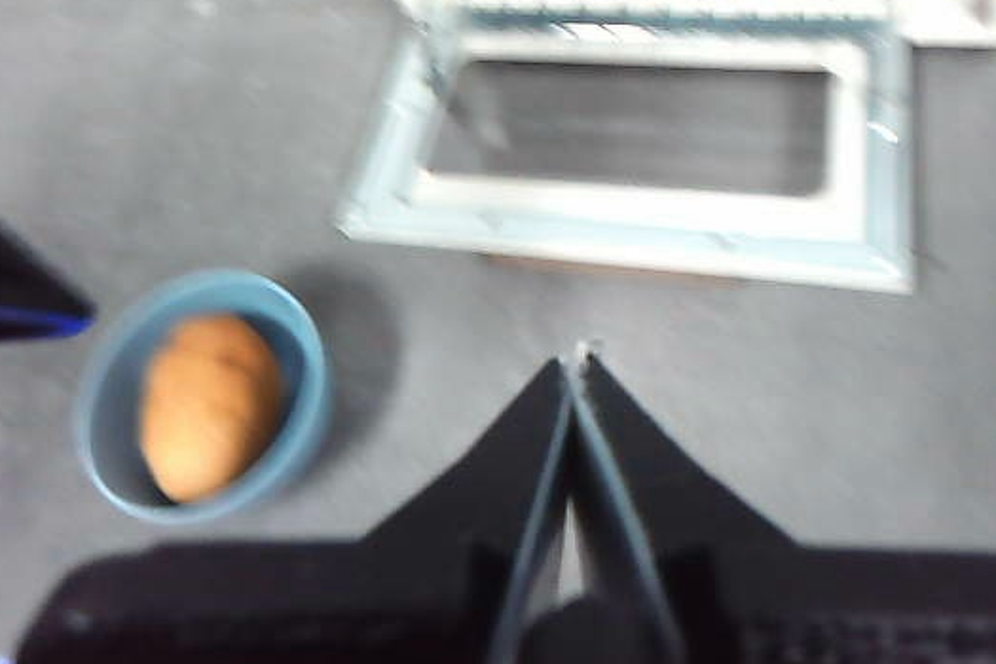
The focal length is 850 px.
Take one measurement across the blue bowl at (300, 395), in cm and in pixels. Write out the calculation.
Physical span ≈ 12.1 cm
Edge pixels: (79, 443), (325, 349)
Span in the image = sqrt((325 - 79)^2 + (443 - 349)^2) = 263 px
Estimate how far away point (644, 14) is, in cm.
50.5
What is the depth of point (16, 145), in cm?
58.3
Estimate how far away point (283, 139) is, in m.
0.552
